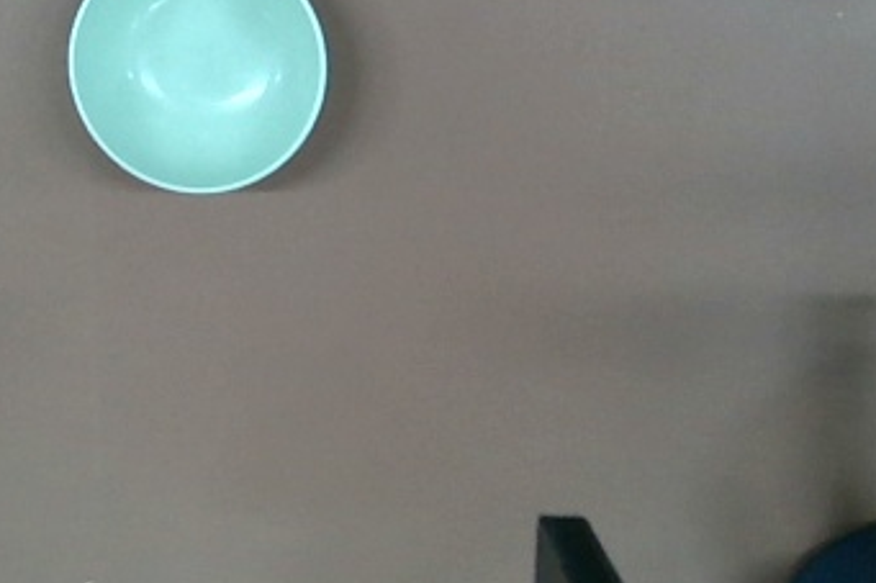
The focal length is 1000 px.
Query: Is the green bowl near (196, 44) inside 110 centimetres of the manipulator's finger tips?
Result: Yes
